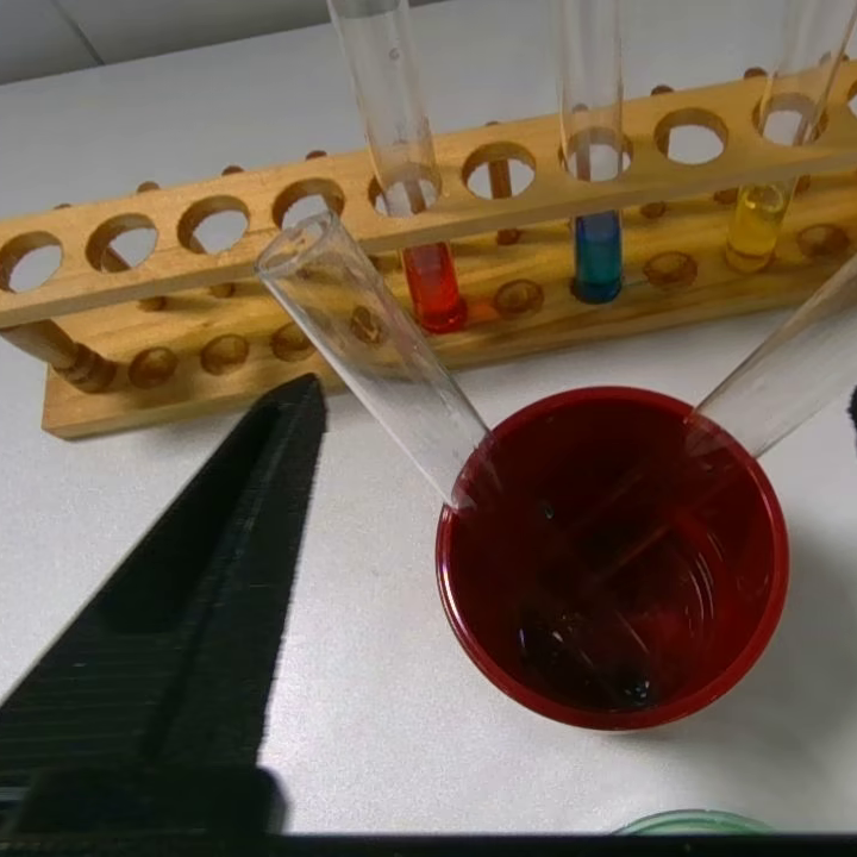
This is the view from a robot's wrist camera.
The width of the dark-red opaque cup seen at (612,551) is 8.1 centimetres.
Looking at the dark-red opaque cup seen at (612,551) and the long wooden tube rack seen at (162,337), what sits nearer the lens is the dark-red opaque cup.
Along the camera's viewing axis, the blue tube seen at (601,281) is 29.1 centimetres out.
